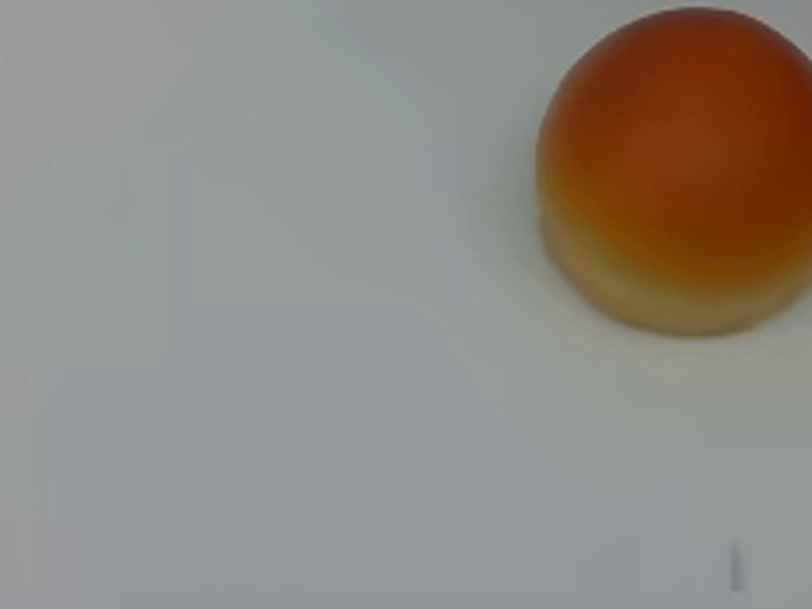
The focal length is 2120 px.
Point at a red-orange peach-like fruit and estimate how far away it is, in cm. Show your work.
Pixel: (694, 166)
Endpoints: (693, 8), (693, 337)
Size in the image = 337 - 8 = 329 px
Physical size ≈ 6.9 cm
Distance = focal length × physical size / size in the image = 2120 × 6.9 / 329 = 44.5 cm
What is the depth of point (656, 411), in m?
0.442
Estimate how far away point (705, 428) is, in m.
0.439
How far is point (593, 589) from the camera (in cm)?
41.8
